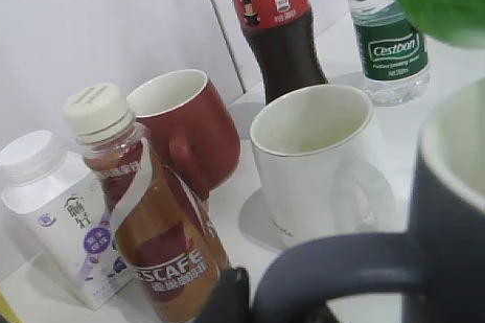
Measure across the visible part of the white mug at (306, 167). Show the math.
Physical span ≈ 8.0 cm
Edges: (259, 177), (384, 151)
Span in the image = √((384 - 259)² + (177 - 151)²) = 128 px
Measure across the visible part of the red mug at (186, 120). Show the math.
Physical span ≈ 11.3 cm
Edges: (158, 76), (225, 181)
Span in the image = √((225 - 158)² + (181 - 76)²) = 125 px
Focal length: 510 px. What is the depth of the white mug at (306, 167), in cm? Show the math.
Depth = focal length · physical span / span in the image = 510 · 8.0 / 128 = 31.9 cm
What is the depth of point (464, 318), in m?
0.08
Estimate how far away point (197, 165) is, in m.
0.41
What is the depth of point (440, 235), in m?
0.08
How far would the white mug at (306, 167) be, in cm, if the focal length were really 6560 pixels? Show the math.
Depth = focal length · physical span / span in the image = 6560 · 8.0 / 128 = 410.0 cm
